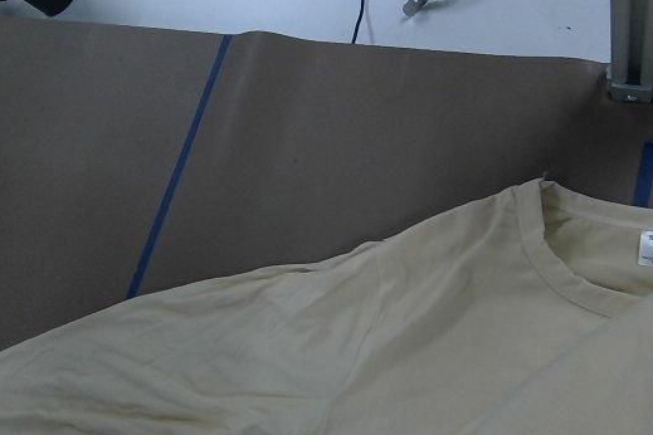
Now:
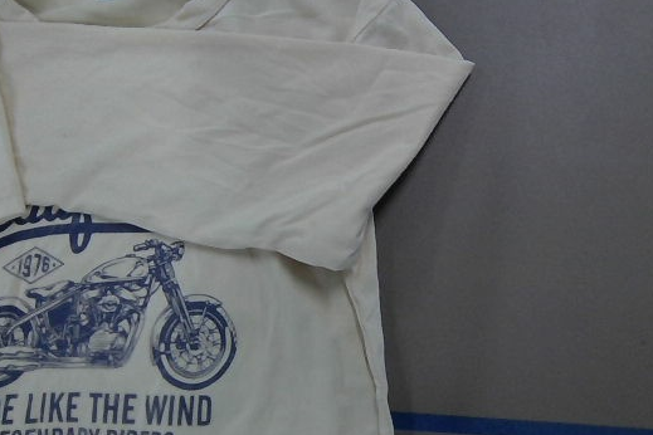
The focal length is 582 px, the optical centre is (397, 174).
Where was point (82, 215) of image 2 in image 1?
out of view
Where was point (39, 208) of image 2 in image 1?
out of view
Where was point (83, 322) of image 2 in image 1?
out of view
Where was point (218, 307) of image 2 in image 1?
out of view
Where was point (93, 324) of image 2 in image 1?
out of view
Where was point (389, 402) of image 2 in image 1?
out of view
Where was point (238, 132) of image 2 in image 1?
out of view
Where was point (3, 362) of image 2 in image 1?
out of view
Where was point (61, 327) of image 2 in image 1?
out of view
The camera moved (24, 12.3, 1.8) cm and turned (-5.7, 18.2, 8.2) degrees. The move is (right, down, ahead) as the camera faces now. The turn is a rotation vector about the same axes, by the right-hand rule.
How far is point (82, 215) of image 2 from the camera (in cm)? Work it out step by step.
Match in image 1: out of view, so can't triangulate
Depth ≈ 37.4 cm
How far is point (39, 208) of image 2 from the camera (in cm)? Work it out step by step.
Match in image 1: out of view, so can't triangulate
Depth ≈ 37.8 cm
